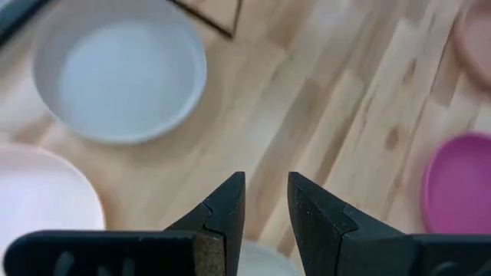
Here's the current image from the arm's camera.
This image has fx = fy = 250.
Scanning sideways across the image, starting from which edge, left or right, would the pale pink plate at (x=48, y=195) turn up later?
right
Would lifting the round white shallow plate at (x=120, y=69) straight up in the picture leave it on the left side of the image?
yes
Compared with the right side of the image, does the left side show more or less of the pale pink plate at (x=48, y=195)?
more
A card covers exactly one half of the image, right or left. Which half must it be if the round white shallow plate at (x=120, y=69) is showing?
right
